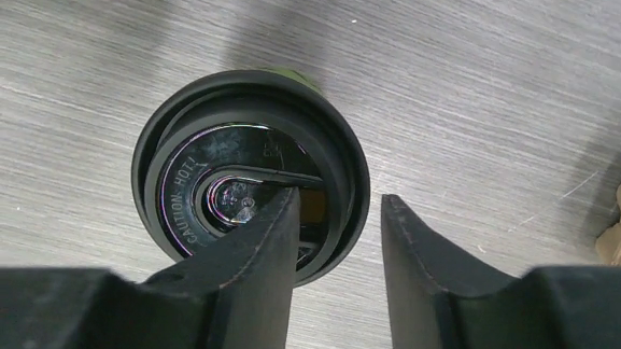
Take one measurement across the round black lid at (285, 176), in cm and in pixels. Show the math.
Real size ≈ 8.4 cm
Edge pixels: (136, 146), (369, 193)
Size in pixels = √((369 - 136)² + (193 - 146)²) = 238 px
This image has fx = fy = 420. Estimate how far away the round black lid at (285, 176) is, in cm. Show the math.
Distance = focal length × real size / size in pixels = 420 × 8.4 / 238 = 14.8 cm
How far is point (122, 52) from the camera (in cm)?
24.3
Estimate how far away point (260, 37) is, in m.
0.245
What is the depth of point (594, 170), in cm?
28.8
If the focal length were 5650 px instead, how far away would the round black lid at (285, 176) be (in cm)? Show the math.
Distance = focal length × real size / size in pixels = 5650 × 8.4 / 238 = 199.4 cm
